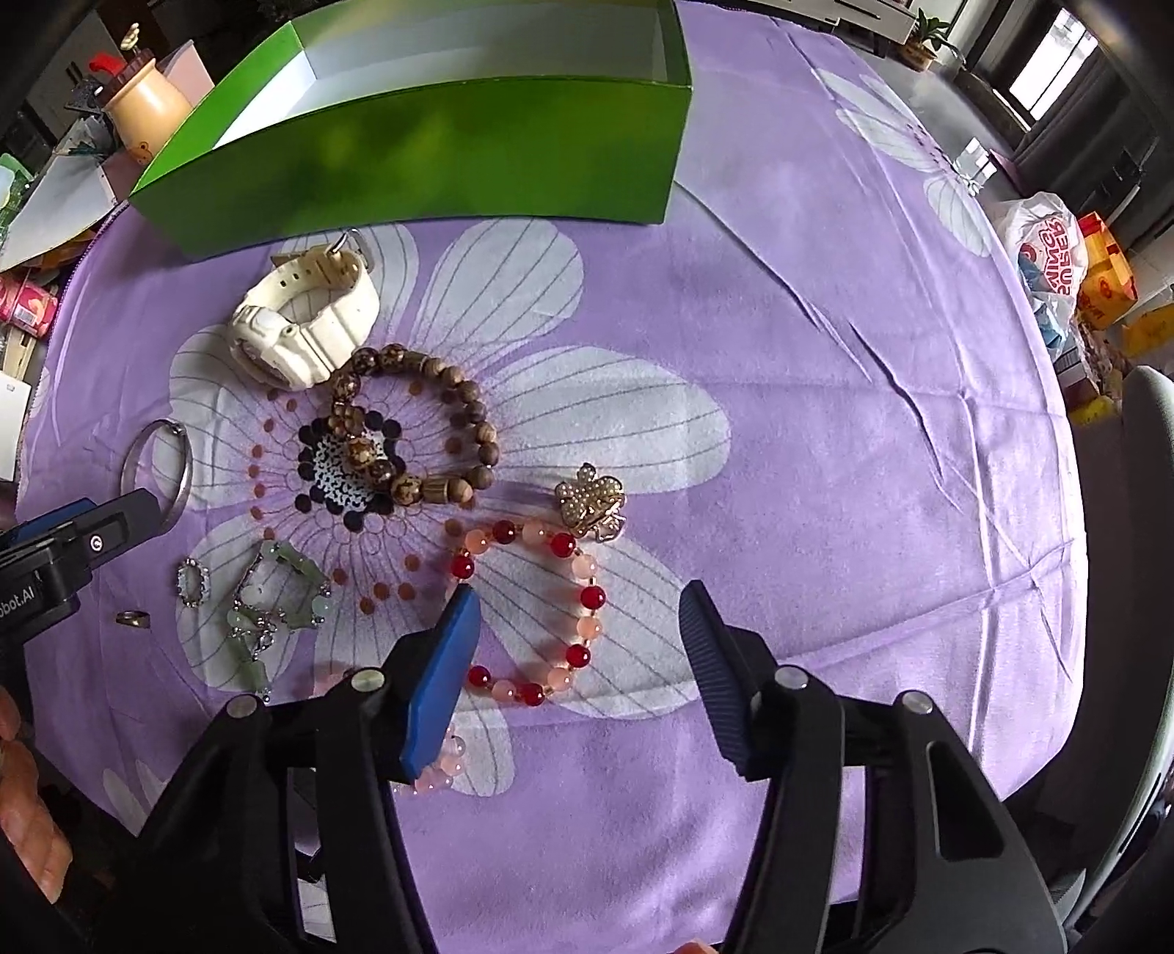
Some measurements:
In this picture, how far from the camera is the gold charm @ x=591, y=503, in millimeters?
It's roughly 138 mm from the lens.
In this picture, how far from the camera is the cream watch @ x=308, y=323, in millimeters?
It's roughly 126 mm from the lens.
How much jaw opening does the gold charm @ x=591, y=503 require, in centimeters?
It's about 2.1 cm across.
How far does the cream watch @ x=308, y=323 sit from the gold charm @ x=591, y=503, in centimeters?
I'd say 11.3 cm.
